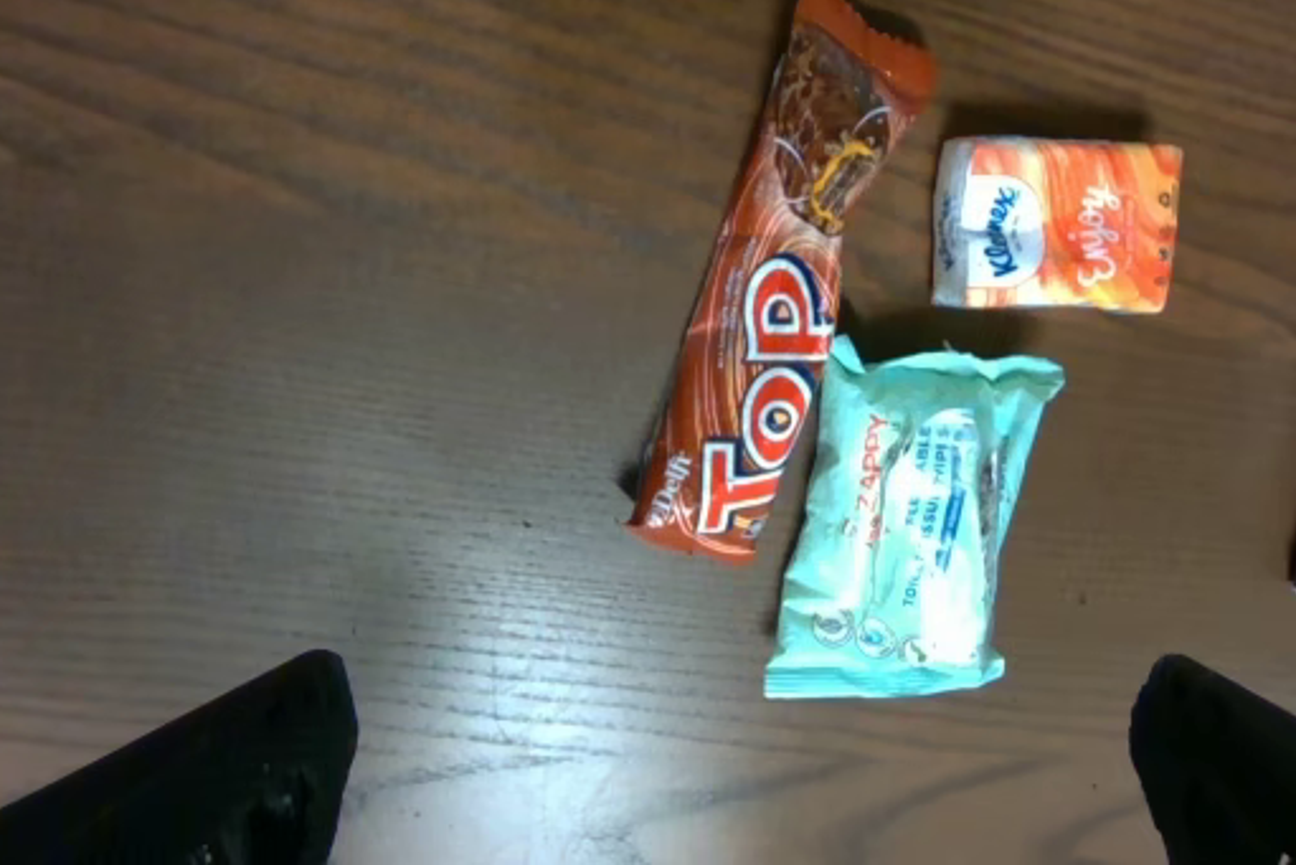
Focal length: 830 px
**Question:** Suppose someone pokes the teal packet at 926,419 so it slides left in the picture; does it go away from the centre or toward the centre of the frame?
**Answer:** toward the centre

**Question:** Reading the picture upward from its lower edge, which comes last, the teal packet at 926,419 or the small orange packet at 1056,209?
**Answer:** the small orange packet

